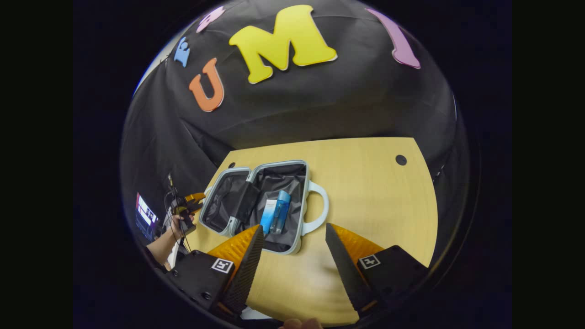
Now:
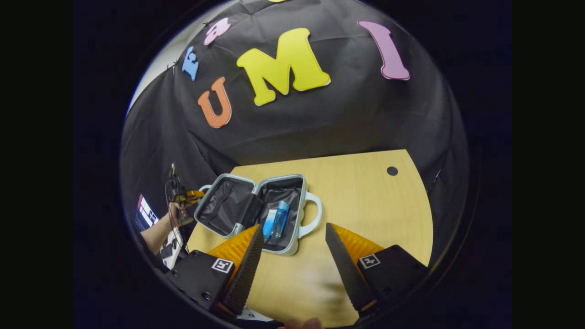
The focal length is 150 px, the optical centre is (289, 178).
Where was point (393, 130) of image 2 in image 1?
[403, 116]
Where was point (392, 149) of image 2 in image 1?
[400, 136]
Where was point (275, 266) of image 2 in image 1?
[276, 265]
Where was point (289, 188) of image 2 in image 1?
[289, 174]
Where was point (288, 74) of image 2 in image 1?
[287, 49]
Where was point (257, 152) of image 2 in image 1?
[253, 135]
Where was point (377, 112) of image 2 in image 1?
[388, 94]
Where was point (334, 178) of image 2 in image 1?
[339, 165]
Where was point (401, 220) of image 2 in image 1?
[411, 215]
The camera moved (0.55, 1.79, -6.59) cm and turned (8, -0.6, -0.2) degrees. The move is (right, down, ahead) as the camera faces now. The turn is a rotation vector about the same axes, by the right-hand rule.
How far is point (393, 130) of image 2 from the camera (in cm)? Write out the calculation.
In image 1: (403, 116)
Lens distortion: too large to triangulate
Depth by eye ≈ 53.6 cm
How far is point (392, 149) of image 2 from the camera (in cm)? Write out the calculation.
In image 1: (400, 136)
Lens distortion: too large to triangulate
Depth by eye ≈ 61.0 cm
